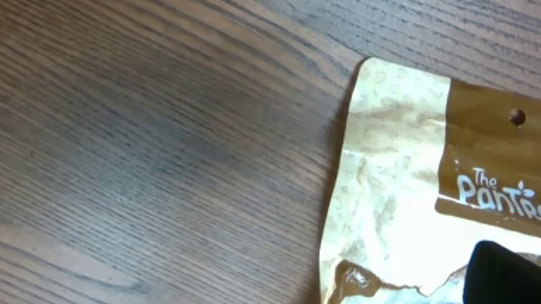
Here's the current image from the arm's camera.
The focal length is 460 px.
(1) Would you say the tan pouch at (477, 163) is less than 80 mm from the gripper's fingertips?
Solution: Nope.
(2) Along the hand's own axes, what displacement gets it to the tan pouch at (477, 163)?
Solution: 119 mm to the right; 41 mm down; 103 mm forward.
